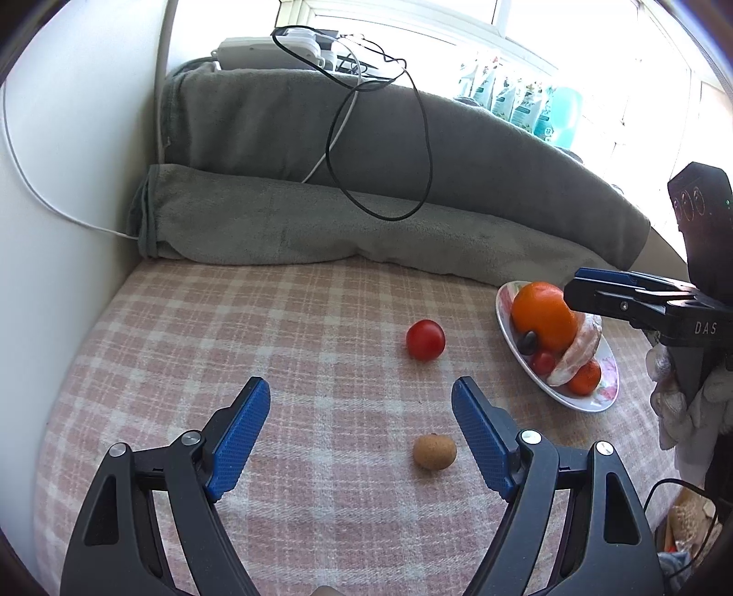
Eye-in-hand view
I need the actual distance from the spot at pixel x=434, y=512 to the spot at pixel x=383, y=429, not the on-screen one. As the crow flies, the spot at pixel x=434, y=512 to the spot at pixel x=383, y=429 is 2.7 inches.
For this image, determine the depth of the spot at pixel x=383, y=429. As far as I can tell, the spot at pixel x=383, y=429 is 7.0 inches from the camera.
How much farther away does the spot at pixel x=572, y=239 sit than the spot at pixel x=504, y=158? The depth gap between the spot at pixel x=504, y=158 and the farther spot at pixel x=572, y=239 is 2.9 inches.
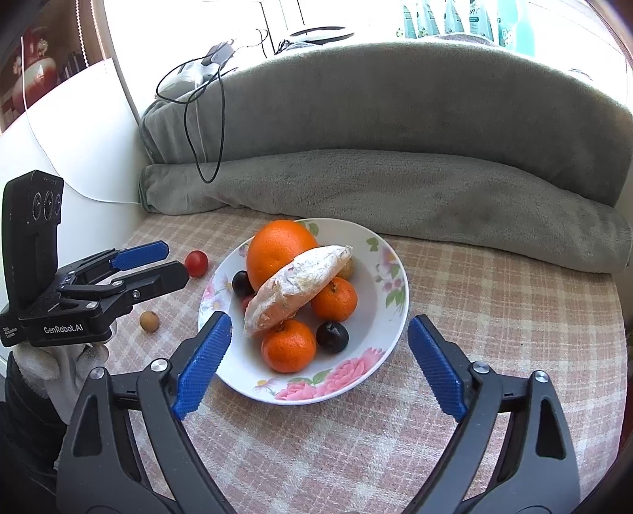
I need the actual distance from the spot at pixel x=155, y=90 to the spot at pixel x=357, y=137, not the on-screen one. As the crow flies, the spot at pixel x=155, y=90 to the spot at pixel x=357, y=137 is 20.2 inches.
For this image, determine the depth of the spot at pixel x=140, y=82. As far as I can tell, the spot at pixel x=140, y=82 is 13.4 inches from the camera.
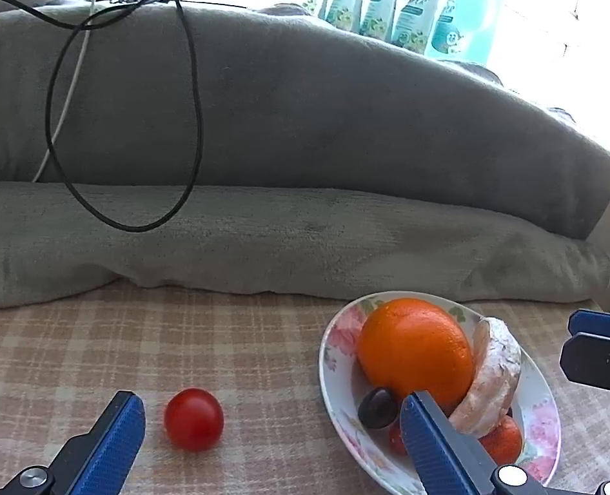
I need the actual distance from the spot at pixel x=499, y=330 to the spot at pixel x=110, y=126, not the on-screen one. As the crow flies, the spot at pixel x=499, y=330 to the spot at pixel x=110, y=126 is 11.6 inches.
For this image, determine the depth of the spot at pixel x=586, y=212. As far as I can tell, the spot at pixel x=586, y=212 is 16.9 inches from the camera.
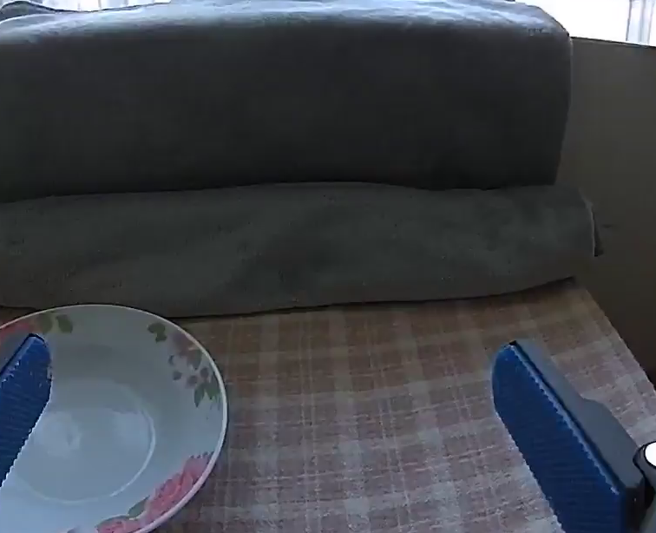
I need the actual distance from the spot at pixel x=206, y=118 to the spot at pixel x=357, y=82, not the on-screen one. As the crow flies, the spot at pixel x=206, y=118 to the spot at pixel x=357, y=82 is 4.3 inches.
For this image, determine the depth of the spot at pixel x=357, y=82. As far as I can tell, the spot at pixel x=357, y=82 is 14.0 inches from the camera.
